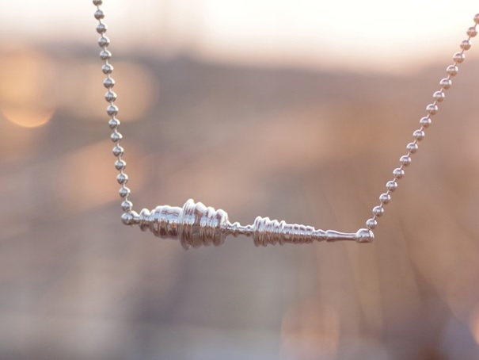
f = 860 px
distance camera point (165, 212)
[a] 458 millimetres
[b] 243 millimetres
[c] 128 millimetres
c
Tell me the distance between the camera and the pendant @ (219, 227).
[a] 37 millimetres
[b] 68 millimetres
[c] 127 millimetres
c
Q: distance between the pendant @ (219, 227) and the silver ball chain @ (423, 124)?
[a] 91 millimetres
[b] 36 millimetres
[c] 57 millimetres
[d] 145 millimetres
b
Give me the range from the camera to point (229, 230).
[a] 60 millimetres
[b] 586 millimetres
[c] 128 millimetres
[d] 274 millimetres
c
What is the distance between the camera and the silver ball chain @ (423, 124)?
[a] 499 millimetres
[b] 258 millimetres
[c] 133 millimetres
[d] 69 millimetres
c
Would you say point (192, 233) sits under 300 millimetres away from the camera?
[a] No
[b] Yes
b
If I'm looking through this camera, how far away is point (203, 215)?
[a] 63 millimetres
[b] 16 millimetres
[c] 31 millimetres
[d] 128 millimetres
d
